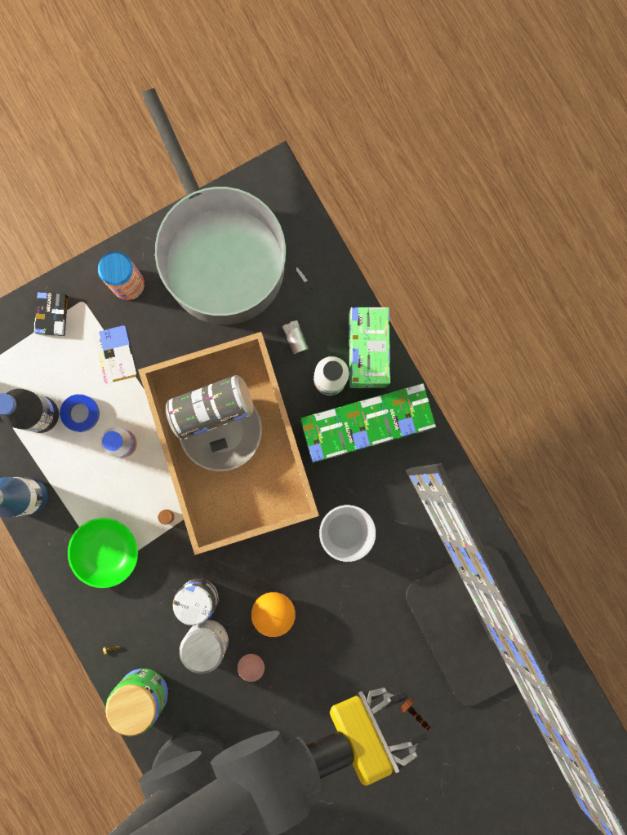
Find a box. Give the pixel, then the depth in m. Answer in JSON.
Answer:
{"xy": [51, 314], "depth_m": 1.756}

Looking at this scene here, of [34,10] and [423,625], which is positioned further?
[34,10]

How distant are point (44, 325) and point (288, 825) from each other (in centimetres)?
85.8

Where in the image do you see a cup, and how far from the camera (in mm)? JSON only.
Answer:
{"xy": [347, 533], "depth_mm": 1760}

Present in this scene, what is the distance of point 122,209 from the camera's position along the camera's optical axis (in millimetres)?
2594

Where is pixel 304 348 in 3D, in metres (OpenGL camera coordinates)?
(-0.015, 0.111, -1.757)

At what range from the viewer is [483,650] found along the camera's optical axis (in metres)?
1.747

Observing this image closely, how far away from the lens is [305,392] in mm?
1777

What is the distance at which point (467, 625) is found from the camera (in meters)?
1.749

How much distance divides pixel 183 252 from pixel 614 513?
1307 mm

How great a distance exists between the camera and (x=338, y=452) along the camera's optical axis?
5.577ft

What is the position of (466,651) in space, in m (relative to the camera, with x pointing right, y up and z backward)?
(0.244, -0.373, -1.746)

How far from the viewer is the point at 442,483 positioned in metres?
1.300

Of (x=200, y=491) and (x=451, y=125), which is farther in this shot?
(x=451, y=125)

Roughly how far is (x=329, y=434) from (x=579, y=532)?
1.080 metres

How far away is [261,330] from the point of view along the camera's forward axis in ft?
5.848

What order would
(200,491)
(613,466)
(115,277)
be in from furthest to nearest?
(613,466) → (200,491) → (115,277)

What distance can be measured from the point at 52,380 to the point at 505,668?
0.862 meters

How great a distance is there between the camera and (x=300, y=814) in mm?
1403
